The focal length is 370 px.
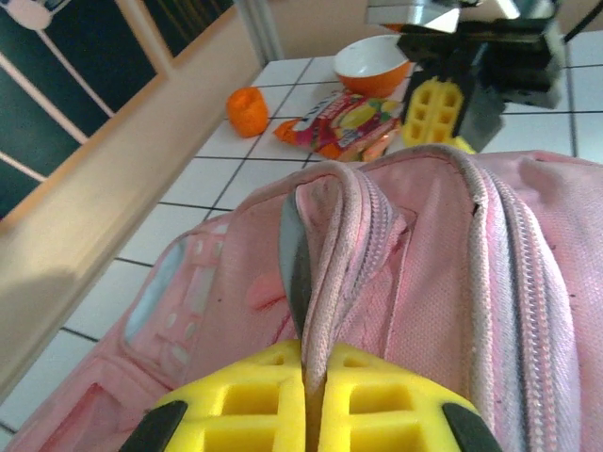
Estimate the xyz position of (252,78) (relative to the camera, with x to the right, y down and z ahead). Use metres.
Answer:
(-0.097, -0.305, 0.758)

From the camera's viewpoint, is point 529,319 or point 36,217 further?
point 36,217

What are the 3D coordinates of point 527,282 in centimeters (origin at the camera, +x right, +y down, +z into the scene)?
(5.9, 1.4, 9.5)

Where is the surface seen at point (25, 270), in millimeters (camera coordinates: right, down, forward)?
(-311, 48, 419)

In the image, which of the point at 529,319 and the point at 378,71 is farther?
the point at 378,71

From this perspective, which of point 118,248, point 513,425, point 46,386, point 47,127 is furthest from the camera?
point 118,248

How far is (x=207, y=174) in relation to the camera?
54.6cm

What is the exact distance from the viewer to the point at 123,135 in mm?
519

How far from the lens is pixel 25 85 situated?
406 millimetres

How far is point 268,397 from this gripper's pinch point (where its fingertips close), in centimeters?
2.4

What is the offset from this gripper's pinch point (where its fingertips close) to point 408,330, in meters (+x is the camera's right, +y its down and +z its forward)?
(0.028, -0.006, 0.007)

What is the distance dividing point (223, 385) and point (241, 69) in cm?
75.8

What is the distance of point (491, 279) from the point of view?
0.095 meters

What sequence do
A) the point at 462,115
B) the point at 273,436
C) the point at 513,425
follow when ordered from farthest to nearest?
the point at 462,115
the point at 513,425
the point at 273,436

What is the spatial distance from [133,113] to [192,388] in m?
0.544

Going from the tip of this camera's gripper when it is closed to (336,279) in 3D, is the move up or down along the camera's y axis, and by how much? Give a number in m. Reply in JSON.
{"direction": "up", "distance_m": 0.022}

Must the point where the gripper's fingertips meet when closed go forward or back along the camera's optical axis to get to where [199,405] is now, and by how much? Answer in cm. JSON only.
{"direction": "back", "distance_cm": 3.0}

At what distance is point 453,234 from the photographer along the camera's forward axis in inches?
4.22

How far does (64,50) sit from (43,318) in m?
0.319

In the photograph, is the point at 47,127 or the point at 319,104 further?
the point at 319,104

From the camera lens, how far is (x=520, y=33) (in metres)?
0.217

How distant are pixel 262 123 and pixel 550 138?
377mm

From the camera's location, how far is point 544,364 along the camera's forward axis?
0.285 ft

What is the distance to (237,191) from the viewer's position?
501 millimetres

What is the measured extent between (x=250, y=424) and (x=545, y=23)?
0.257 metres

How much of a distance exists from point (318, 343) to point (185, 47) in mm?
643

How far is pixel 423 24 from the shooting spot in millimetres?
202
